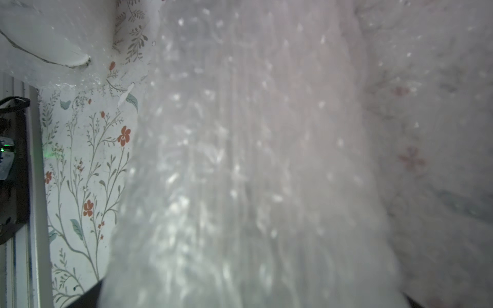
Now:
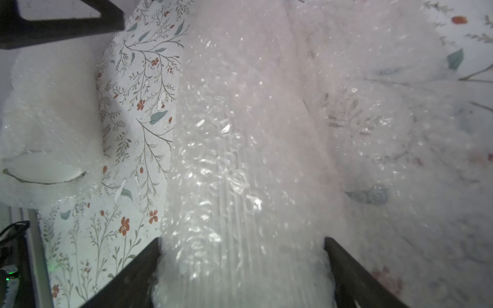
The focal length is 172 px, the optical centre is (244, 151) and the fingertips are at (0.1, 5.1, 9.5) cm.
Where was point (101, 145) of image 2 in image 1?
[111, 33]
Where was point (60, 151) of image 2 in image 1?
[56, 13]
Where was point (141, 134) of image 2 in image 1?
[160, 33]
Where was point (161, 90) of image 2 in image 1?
out of view
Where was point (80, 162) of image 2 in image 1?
[81, 41]
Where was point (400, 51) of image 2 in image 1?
out of view
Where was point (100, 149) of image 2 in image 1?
[109, 37]
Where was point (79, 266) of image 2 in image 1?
[73, 162]
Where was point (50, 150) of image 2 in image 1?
[43, 9]
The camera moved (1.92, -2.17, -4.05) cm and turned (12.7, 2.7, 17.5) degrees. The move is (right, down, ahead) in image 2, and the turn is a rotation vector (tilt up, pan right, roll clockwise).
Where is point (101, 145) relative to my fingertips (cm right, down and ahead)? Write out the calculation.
Same point in image 1: (111, 33)
Lens distortion: small, but non-square pixels can throw off triangulation
Estimated depth ≈ 24.9 cm
Right of the camera = (x - centre x) · depth / focal length = (101 - 244) · 24.9 / 172 = -20.7 cm
Down from the camera = (y - centre y) · depth / focal length = (145 - 151) · 24.9 / 172 = -0.9 cm
Offset = (right, down, depth) - fingertips = (-20.7, -0.9, 24.9) - (0.1, 5.1, 9.5) = (-20.8, -6.0, 15.4) cm
Between the fingers? no
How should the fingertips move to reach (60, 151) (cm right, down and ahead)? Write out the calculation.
Same point in image 1: (56, 13)
Lens distortion: small, but non-square pixels can throw off triangulation
Estimated depth ≈ 20.2 cm
Right of the camera = (x - centre x) · depth / focal length = (60 - 244) · 20.2 / 172 = -21.6 cm
Down from the camera = (y - centre y) · depth / focal length = (151 - 151) · 20.2 / 172 = 0.0 cm
Offset = (right, down, depth) - fingertips = (-21.6, 0.0, 20.2) - (0.1, 5.1, 9.5) = (-21.7, -5.1, 10.7) cm
Between the fingers? no
